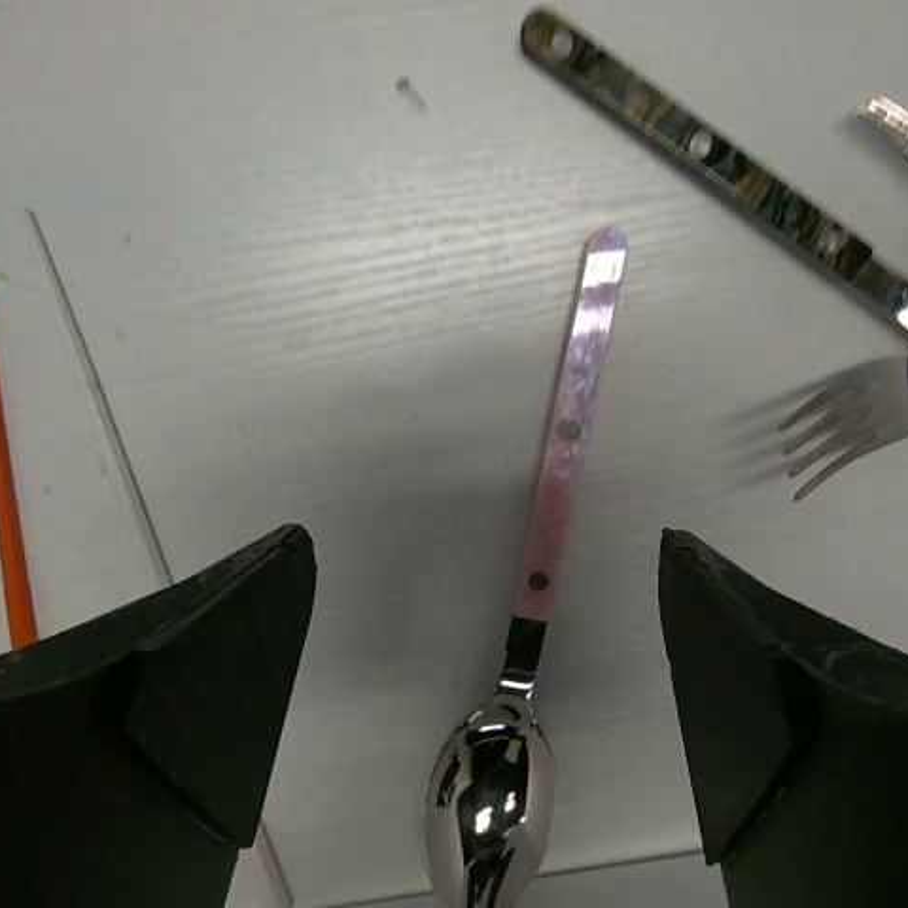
Would the hand remain short of the dark marbled handle at pixel (555, 46) following a 70 mm forward move along its axis? Write 1 for yes and 0 for no.
Answer:
1
How far across, left or right, is the dark marbled handle at pixel (555, 46) from the jaws (millimetres)?
Answer:
right: 17
how far to the iridescent spoon from the fingertips
Use millimetres. Leave out the unit.
Answer:
114
